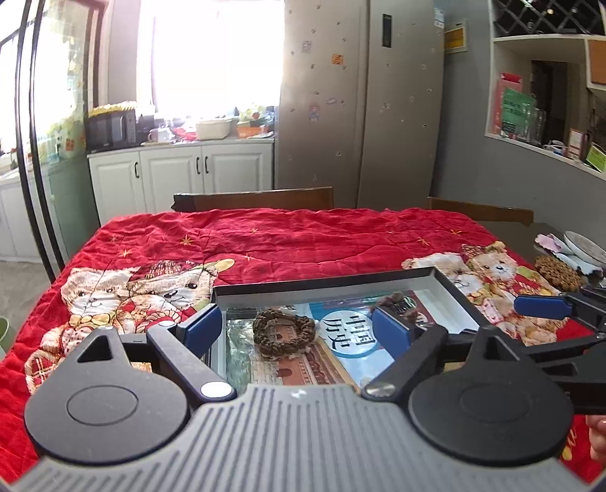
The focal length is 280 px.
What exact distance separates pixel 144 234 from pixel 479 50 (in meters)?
1.676

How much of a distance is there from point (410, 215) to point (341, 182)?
86.4 centimetres

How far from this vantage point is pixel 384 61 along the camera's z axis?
1212mm

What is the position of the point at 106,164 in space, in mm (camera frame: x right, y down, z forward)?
(-1367, -537, 1600)

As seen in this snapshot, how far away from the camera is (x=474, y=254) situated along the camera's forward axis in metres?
0.501

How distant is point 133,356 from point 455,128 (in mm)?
1715

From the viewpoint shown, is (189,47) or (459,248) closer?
(459,248)

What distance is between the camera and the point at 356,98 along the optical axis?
51.03 inches

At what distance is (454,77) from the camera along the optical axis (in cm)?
125.3

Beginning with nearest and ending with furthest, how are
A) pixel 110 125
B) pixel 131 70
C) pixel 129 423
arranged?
pixel 129 423 < pixel 110 125 < pixel 131 70

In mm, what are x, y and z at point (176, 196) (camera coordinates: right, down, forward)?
(-346, -123, 734)

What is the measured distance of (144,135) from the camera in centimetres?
167.6

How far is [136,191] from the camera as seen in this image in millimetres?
1719

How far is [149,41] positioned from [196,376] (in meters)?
2.538

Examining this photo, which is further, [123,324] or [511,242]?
[511,242]

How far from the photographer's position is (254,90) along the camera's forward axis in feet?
6.320

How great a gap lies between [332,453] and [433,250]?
53.4 cm

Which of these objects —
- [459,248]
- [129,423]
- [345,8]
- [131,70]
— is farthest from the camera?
[131,70]

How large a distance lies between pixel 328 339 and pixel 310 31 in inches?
54.94

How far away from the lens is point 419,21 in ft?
3.606

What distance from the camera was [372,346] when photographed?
11.79 inches

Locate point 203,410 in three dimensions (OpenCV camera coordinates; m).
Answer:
(-0.021, 0.037, 0.051)

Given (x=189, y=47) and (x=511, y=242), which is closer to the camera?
(x=511, y=242)
